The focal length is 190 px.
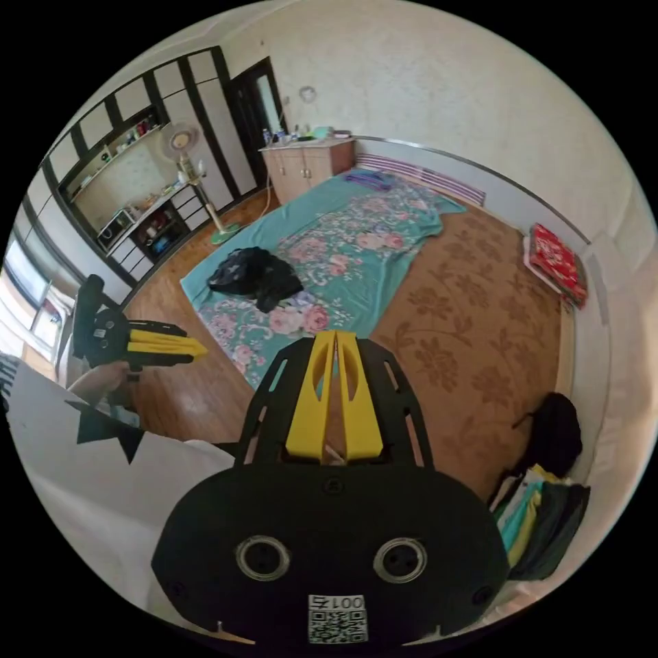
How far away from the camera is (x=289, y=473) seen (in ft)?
0.15

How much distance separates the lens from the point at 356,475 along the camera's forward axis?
0.152 feet
